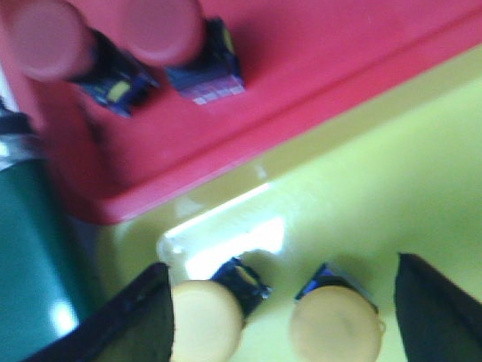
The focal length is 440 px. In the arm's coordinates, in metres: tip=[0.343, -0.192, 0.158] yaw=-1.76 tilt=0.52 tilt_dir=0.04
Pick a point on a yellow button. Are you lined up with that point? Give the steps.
Yellow button: pixel (337, 329)
Going straight down, the gripper lands at: (322, 260)
Gap right in the picture ≈ 0.010 m
Gap up in the picture ≈ -0.024 m
Picture right, in the arm's axes = (cos(yaw), sin(yaw)) = (cos(-1.76), sin(-1.76)) = (-0.188, -0.982)
Picture up, in the arm's axes = (-sin(yaw), cos(yaw)) = (0.982, -0.188)
Move = gap right × picture right + gap up × picture up = 0.010 × (-0.188, -0.982) + (-0.024) × (0.982, -0.188) = (-0.025, -0.005) m
New position = tip + move = (0.343, -0.192) + (-0.025, -0.005) = (0.318, -0.197) m
Length of the move = √((-0.025)² + (-0.005)²) = 0.025 m
Lined up (within 0.02 m)? 0.025 ≥ 0.02, so no
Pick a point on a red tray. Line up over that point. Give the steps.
Red tray: pixel (327, 37)
Going straight down, the gripper lands at: (322, 260)
Gap right in the picture ≈ 0.009 m
Gap up in the picture ≈ 0.132 m
Picture right, in the arm's axes = (cos(yaw), sin(yaw)) = (cos(-1.76), sin(-1.76)) = (-0.188, -0.982)
Picture up, in the arm's axes = (-sin(yaw), cos(yaw)) = (0.982, -0.188)
Move = gap right × picture right + gap up × picture up = 0.009 × (-0.188, -0.982) + 0.132 × (0.982, -0.188) = (0.128, -0.034) m
New position = tip + move = (0.343, -0.192) + (0.128, -0.034) = (0.471, -0.226) m
Length of the move = √(0.128² + (-0.034)²) = 0.132 m
Already lined up (within 0.02 m)? 0.132 ≥ 0.02, so no
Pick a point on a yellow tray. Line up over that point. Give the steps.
Yellow tray: pixel (445, 169)
Going straight down, the gripper lands at: (322, 260)
Gap right in the picture ≈ 0.074 m
Gap up in the picture ≈ 0.050 m
Picture right, in the arm's axes = (cos(yaw), sin(yaw)) = (cos(-1.76), sin(-1.76)) = (-0.188, -0.982)
Picture up, in the arm's axes = (-sin(yaw), cos(yaw)) = (0.982, -0.188)
Move = gap right × picture right + gap up × picture up = 0.074 × (-0.188, -0.982) + 0.050 × (0.982, -0.188) = (0.035, -0.082) m
New position = tip + move = (0.343, -0.192) + (0.035, -0.082) = (0.378, -0.274) m
Length of the move = √(0.035² + (-0.082)²) = 0.089 m
Already lined up (within 0.02 m)? 0.089 ≥ 0.02, so no
